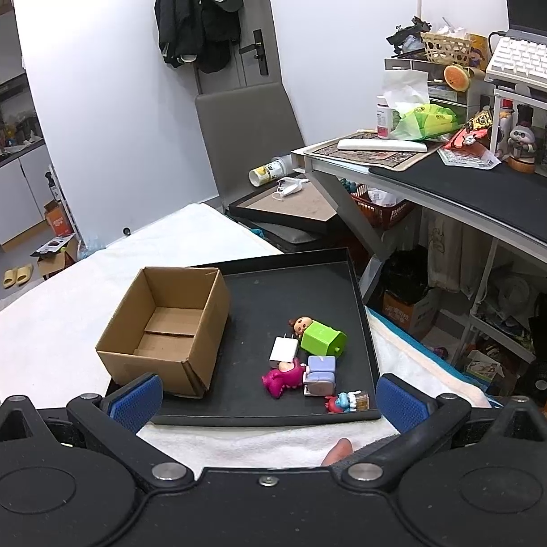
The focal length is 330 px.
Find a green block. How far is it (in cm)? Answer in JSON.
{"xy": [321, 340], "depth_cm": 48.0}
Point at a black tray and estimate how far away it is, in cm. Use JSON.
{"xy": [274, 289], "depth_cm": 64.8}
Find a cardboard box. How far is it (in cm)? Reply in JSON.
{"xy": [165, 328], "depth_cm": 59.5}
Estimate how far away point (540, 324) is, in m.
0.611
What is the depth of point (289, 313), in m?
0.596
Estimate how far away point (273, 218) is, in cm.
88.5
